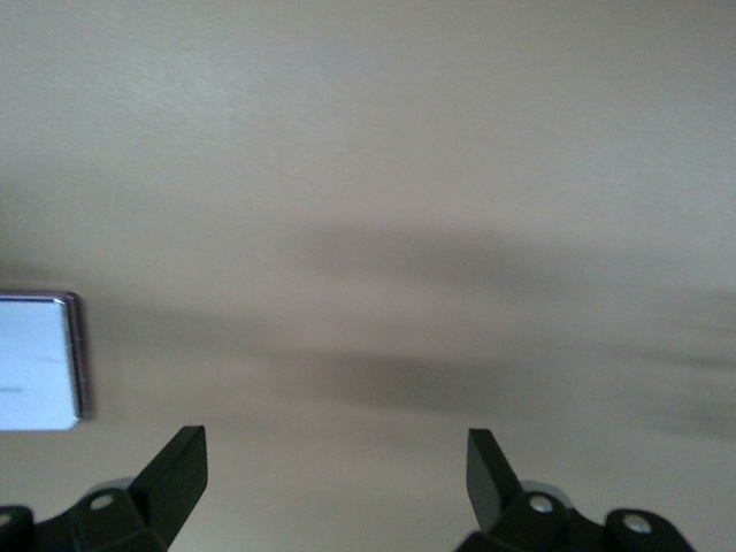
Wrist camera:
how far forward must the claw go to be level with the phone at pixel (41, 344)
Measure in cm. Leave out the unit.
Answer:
9.7
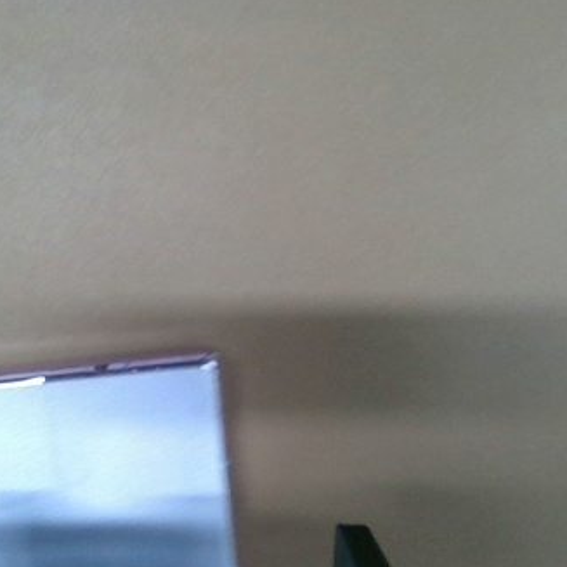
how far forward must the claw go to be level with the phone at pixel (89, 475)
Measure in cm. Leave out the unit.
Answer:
0.9
